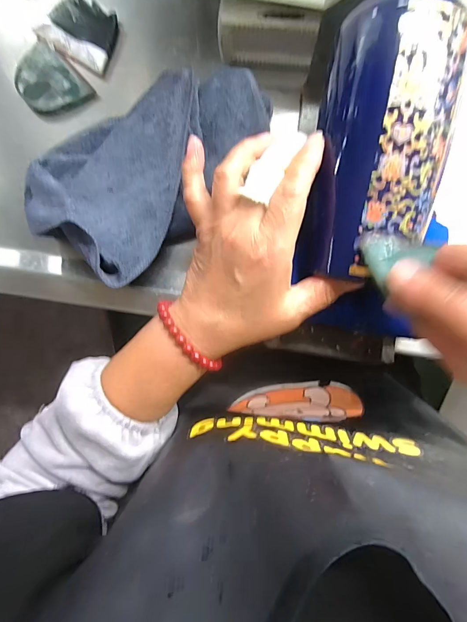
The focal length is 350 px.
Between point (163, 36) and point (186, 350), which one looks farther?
point (163, 36)

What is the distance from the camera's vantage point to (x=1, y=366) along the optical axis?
0.939 m

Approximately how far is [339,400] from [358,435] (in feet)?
0.285

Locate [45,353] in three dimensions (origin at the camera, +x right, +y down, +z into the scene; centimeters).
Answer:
(-52.9, 12.0, 96.8)

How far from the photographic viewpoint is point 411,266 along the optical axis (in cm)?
18.5

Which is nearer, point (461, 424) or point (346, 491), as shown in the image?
point (346, 491)

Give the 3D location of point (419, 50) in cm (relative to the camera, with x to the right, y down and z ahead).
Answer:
(10.0, -14.1, 18.3)

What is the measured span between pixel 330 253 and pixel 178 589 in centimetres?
20.0

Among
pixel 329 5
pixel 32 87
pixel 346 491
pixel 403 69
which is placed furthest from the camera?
pixel 32 87

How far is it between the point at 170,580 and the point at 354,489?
88 mm

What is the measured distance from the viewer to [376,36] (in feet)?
0.671

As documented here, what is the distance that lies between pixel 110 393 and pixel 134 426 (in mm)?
30

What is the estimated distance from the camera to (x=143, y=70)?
13.78 inches

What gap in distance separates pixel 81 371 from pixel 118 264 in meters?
0.093

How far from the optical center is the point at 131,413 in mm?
253

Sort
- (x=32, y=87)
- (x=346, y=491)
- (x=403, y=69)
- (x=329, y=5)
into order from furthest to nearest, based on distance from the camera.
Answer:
(x=32, y=87), (x=329, y=5), (x=403, y=69), (x=346, y=491)

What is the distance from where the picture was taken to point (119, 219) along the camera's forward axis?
0.297 m

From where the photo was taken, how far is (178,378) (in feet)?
0.821

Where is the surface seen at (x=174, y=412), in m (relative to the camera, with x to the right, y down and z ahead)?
(-0.054, 0.093, 0.317)

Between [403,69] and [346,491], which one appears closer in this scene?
[346,491]

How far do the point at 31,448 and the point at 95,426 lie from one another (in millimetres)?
60

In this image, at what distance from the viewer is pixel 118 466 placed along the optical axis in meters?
0.248

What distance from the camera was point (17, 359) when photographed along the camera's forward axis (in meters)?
0.948
